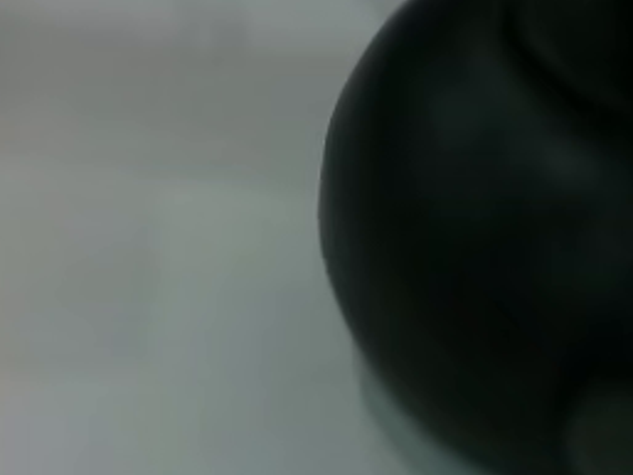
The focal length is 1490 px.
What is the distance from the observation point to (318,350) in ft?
1.060

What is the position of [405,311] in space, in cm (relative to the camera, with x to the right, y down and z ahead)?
(1.6, 1.3, 27.2)

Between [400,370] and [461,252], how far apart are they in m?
0.032

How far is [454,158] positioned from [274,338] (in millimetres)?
79

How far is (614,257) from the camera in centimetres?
24.4

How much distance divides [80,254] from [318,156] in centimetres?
6.9

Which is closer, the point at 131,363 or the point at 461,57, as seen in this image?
the point at 461,57

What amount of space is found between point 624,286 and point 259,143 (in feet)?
0.506

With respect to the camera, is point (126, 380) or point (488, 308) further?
point (126, 380)

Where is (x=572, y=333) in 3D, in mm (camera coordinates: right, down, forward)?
(43, 16, 246)

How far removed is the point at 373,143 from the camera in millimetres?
280

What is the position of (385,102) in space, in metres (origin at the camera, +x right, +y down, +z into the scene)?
(0.013, -0.025, 0.280)

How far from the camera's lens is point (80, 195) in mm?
356

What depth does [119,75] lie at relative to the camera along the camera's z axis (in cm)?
39.5

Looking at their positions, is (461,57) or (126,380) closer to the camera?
(461,57)

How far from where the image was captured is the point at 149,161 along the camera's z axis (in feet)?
1.211

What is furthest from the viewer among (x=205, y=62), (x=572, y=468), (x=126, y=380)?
(x=205, y=62)

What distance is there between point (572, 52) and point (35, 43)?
18.4 centimetres

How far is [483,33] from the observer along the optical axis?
27.1 cm

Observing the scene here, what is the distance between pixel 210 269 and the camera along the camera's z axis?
0.341m

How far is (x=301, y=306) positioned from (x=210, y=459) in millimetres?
50

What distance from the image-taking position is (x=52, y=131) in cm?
37.4

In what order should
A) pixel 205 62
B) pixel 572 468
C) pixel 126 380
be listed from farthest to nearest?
pixel 205 62
pixel 126 380
pixel 572 468
